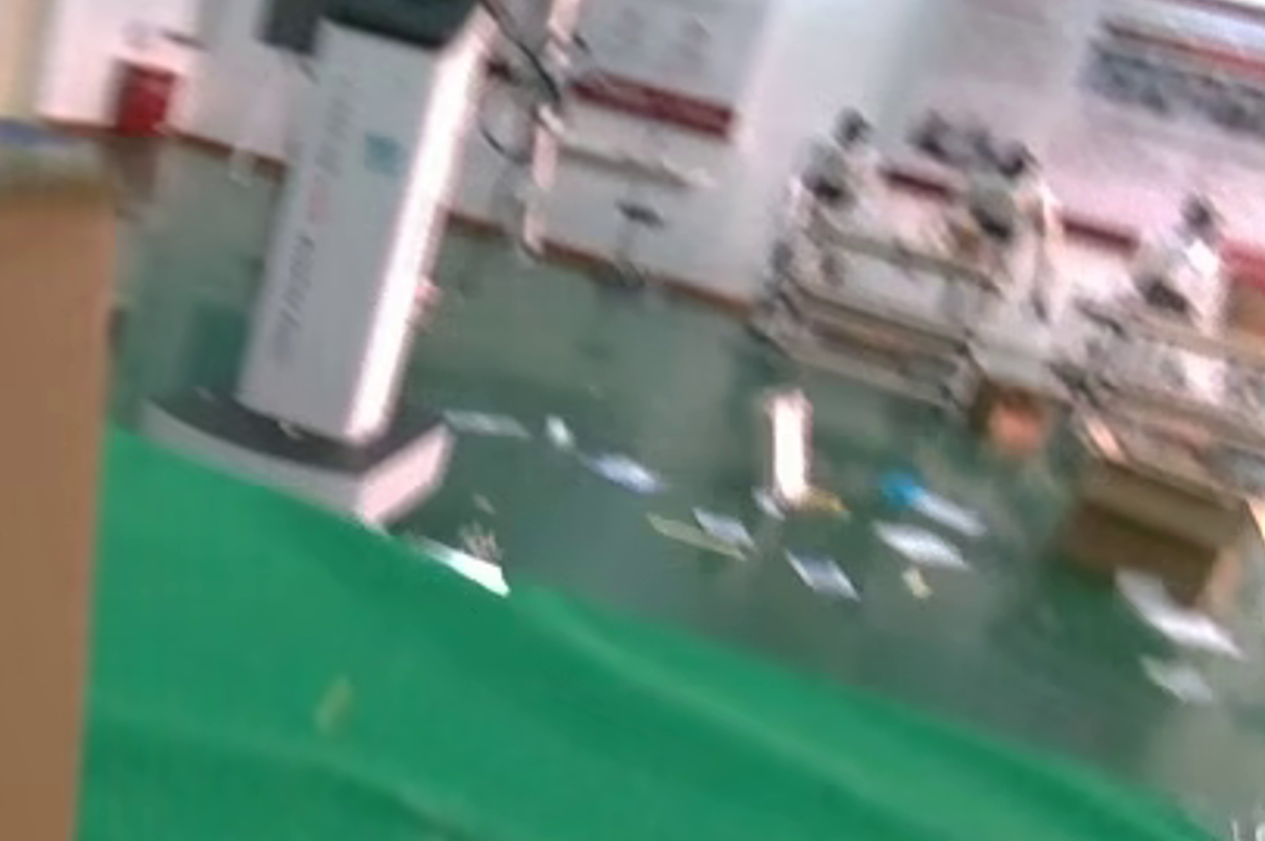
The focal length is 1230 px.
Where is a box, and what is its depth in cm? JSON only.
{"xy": [1154, 515], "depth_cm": 416.9}
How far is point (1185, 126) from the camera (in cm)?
628.7
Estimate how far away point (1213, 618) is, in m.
4.208
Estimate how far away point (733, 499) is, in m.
4.015
